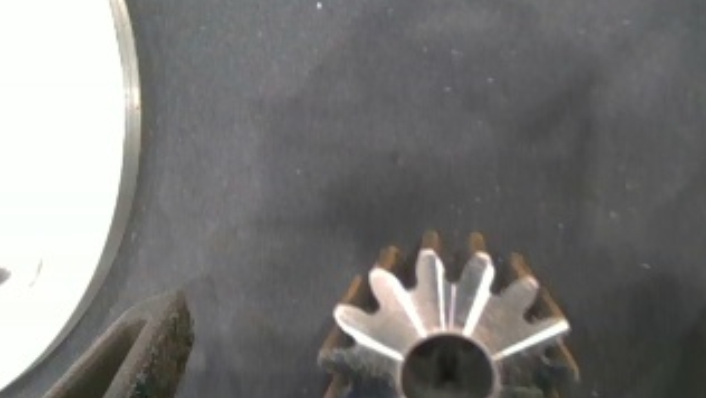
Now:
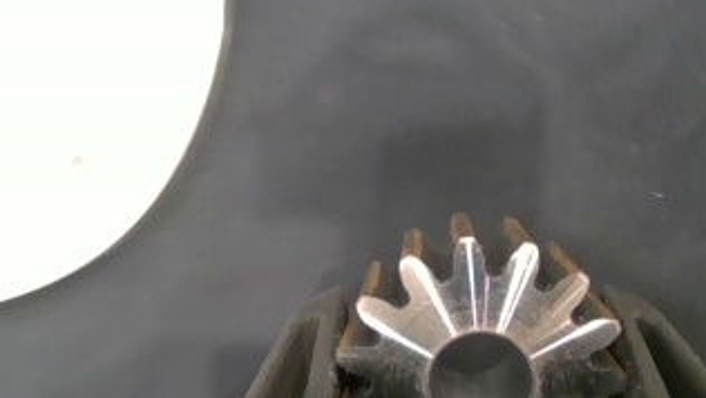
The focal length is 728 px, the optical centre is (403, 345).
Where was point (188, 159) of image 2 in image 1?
[124, 264]
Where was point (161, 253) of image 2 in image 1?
hidden
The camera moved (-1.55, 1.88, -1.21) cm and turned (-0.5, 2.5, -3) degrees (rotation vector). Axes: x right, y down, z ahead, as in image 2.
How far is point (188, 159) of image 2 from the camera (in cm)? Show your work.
Same point in image 1: (124, 264)
Lens distortion: small
With the camera's turn undone = (124, 264) rotated by (0.5, -2.5, 3) degrees = (92, 240)
Parallax in x = 92 - 188 = -96 px
Pixels from centre = 92 - 403 = -311 px
Depth = (focal length * move right - pixels from centre * move ahead) / parallax = (728 * (-1.55) - (-311) * (-1.21)) / (-96) = (-1128.4 - 376.31) / (-96) = -1504.71 / (-96) = 15.7 cm
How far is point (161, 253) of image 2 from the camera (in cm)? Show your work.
Same point in image 1: hidden, so can't triangulate
Depth by eye: about 16.0 cm
